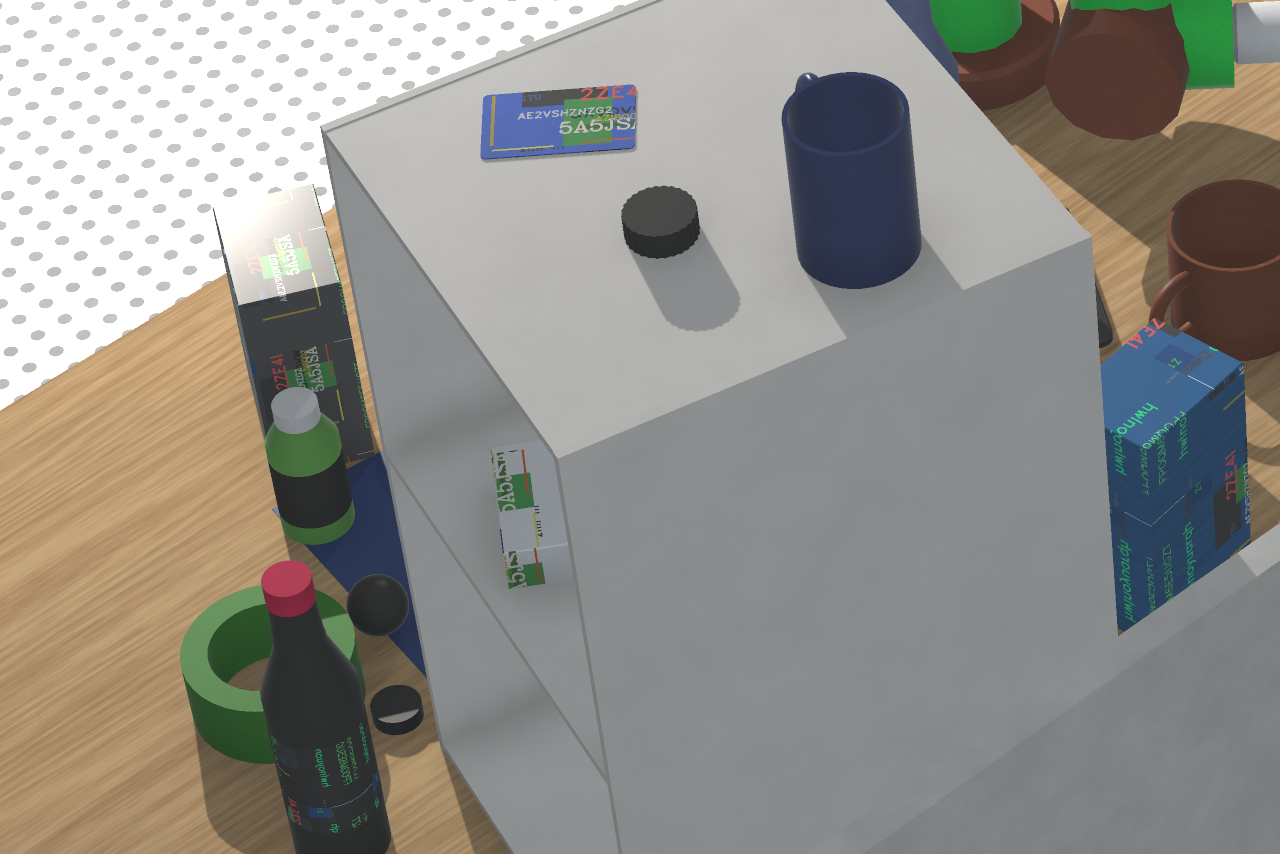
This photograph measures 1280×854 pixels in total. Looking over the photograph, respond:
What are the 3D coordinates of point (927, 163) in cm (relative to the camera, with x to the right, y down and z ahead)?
(15.7, -14.4, 295.3)

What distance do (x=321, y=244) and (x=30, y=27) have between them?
149.6cm

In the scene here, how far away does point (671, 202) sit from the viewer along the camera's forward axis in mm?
2928

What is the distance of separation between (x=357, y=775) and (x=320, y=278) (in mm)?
372

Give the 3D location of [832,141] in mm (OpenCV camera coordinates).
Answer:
(103, -153, 2897)

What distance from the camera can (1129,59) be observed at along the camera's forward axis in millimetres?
3615

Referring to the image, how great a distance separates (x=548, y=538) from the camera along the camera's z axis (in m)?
3.094

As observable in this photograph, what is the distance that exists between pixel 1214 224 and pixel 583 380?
2.764 feet

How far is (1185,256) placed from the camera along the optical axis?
351.6 centimetres

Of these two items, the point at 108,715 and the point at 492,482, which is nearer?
the point at 492,482

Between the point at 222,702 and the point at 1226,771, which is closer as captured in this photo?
the point at 1226,771

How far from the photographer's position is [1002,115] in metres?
3.757

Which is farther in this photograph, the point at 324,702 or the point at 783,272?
the point at 324,702

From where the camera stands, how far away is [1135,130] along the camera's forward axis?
3.658m

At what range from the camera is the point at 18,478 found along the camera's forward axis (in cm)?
359.9

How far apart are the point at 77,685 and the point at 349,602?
0.600 feet

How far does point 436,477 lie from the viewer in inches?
125.31

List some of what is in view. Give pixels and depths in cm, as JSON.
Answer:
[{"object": "bottle", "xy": [308, 469], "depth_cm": 347.6}]
